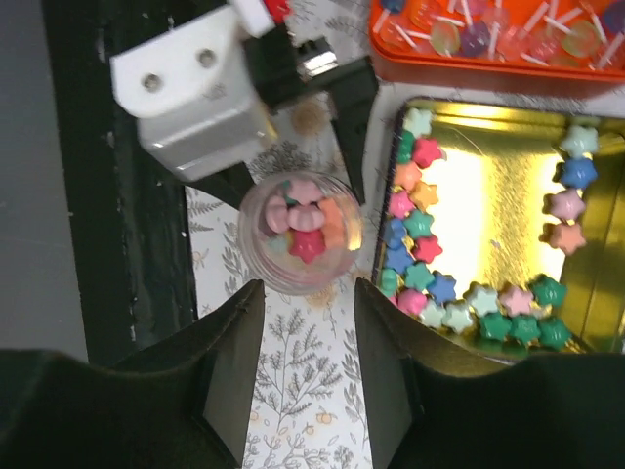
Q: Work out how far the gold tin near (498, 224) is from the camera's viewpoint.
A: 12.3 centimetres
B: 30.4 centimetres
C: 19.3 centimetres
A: B
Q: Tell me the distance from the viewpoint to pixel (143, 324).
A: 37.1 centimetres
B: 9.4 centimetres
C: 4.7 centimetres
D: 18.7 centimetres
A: A
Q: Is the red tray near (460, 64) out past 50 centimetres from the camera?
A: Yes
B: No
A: B
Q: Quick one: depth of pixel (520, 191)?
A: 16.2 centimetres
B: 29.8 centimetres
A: B
